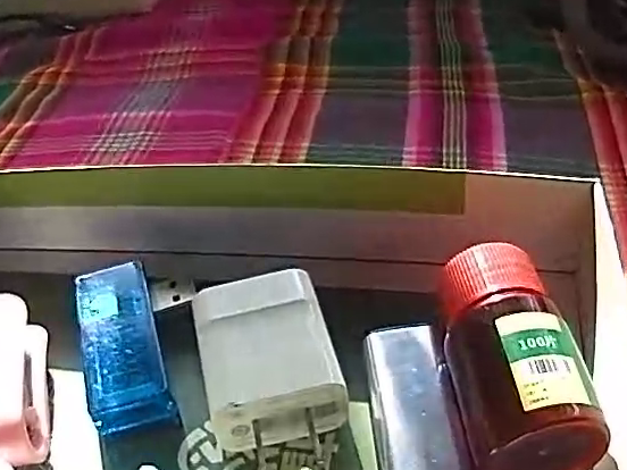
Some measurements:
1. Compared with the left side of the image, does the right side show less or more of the red-capped amber bottle @ (x=521, y=383)?
more
2. Put a dot at the midpoint of the red-capped amber bottle @ (x=521, y=383) and the white charger: is the white charger to the dot's left or right?
left
